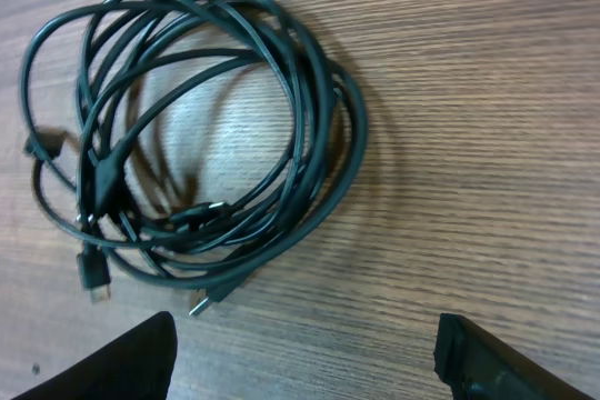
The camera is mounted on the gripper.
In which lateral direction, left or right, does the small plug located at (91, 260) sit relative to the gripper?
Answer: Left
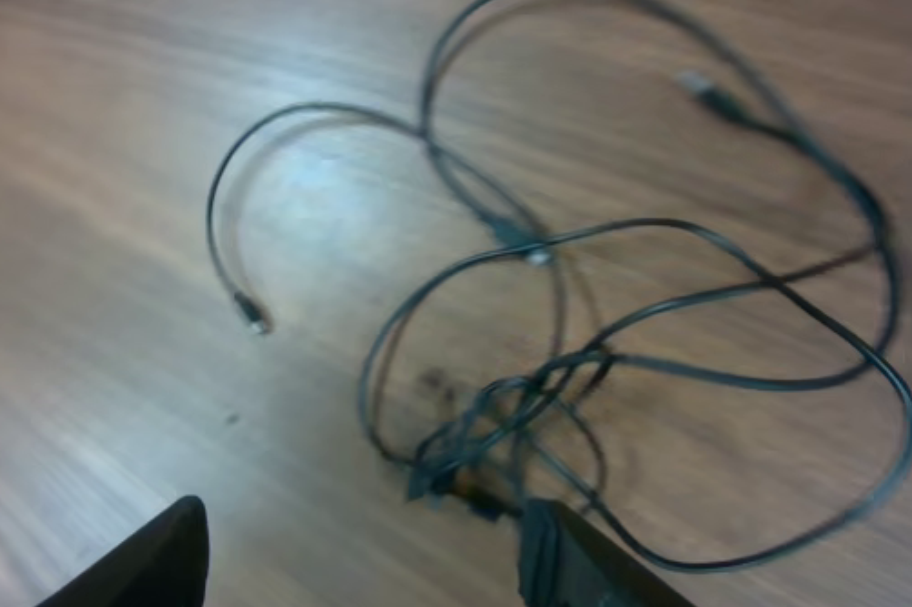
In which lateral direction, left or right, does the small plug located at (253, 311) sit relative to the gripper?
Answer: Left
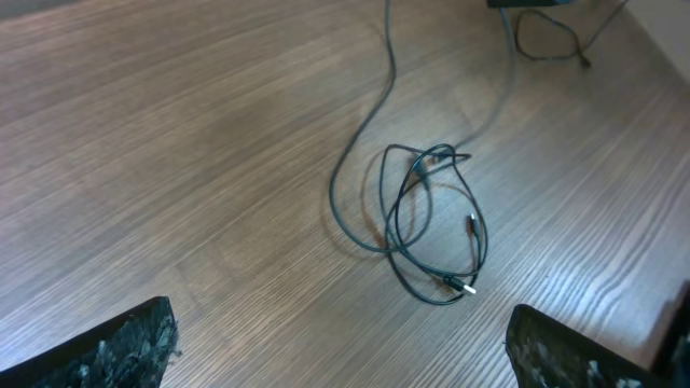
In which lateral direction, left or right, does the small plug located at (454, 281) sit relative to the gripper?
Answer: Right
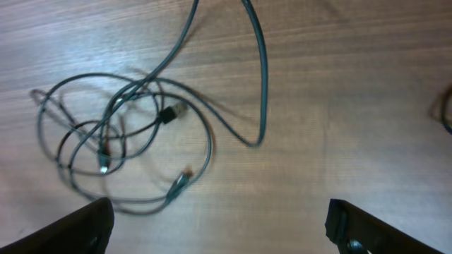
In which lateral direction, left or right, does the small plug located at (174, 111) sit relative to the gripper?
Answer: Left
